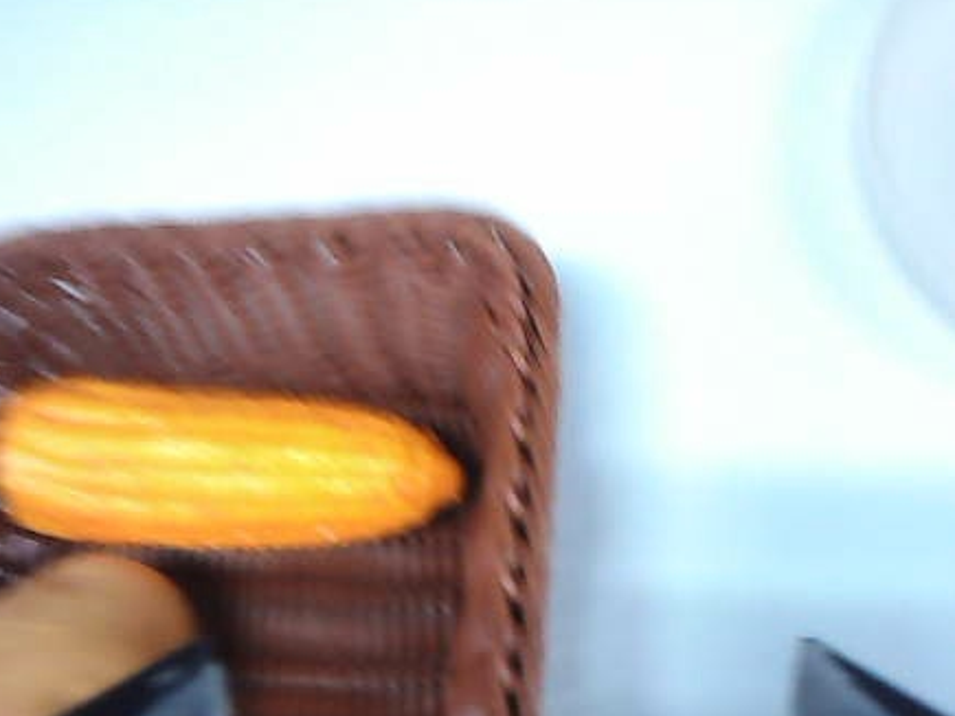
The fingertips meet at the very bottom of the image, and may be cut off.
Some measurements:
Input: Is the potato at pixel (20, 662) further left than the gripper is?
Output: yes
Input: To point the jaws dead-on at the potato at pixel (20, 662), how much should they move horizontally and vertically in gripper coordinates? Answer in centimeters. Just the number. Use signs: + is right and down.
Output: [-12, 6]
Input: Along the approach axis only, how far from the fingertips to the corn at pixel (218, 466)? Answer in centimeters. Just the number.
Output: 15
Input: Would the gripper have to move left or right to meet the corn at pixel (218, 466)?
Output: left
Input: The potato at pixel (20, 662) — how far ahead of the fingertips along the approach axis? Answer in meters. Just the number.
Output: 0.10
